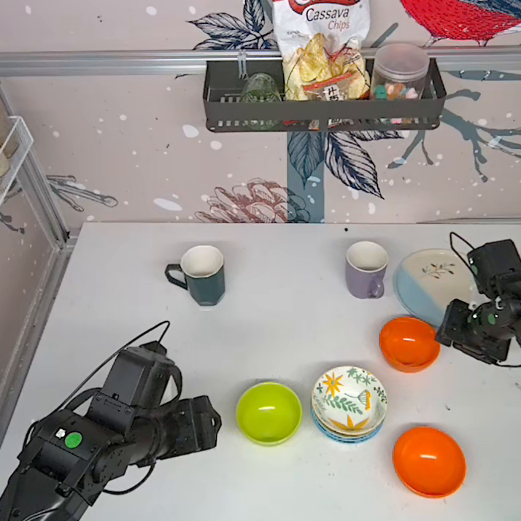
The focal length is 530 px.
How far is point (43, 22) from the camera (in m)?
0.918
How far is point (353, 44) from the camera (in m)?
0.885
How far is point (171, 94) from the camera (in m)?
1.021
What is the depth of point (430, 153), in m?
1.173
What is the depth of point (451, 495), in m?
0.811
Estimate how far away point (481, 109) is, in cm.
107.6
